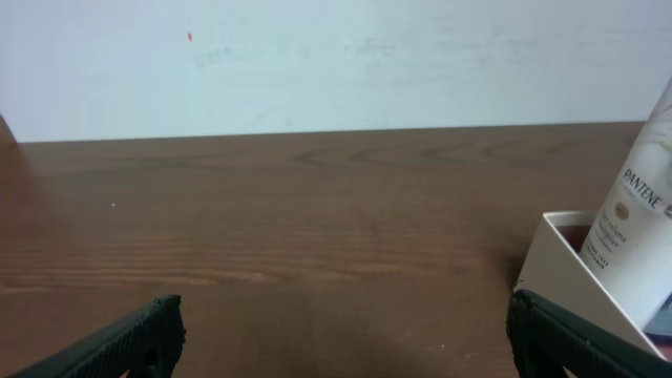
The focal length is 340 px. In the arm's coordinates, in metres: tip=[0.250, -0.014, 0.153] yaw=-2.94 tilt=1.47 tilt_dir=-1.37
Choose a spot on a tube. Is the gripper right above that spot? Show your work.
Tube: pixel (641, 231)
Going straight down, the gripper lands: below the picture
Error right in the picture ≈ 0.165 m
Error up in the picture ≈ 0.083 m
Picture right, in the arm's axes = (cos(yaw), sin(yaw)) = (cos(-2.94), sin(-2.94)) = (-0.980, -0.200)
Picture up, in the arm's axes = (-sin(yaw), cos(yaw)) = (0.200, -0.980)
Move = error right * picture right + error up * picture up = 0.165 * (-0.980, -0.200) + 0.083 * (0.200, -0.980) = (-0.145, -0.114) m
Goal = tip + move = (0.250, -0.014) + (-0.145, -0.114) = (0.105, -0.128) m
Distance to move = sqrt((-0.145)^2 + (-0.114)^2) = 0.184 m
Lined up (within 0.02 m)? 0.184 >= 0.02, so no
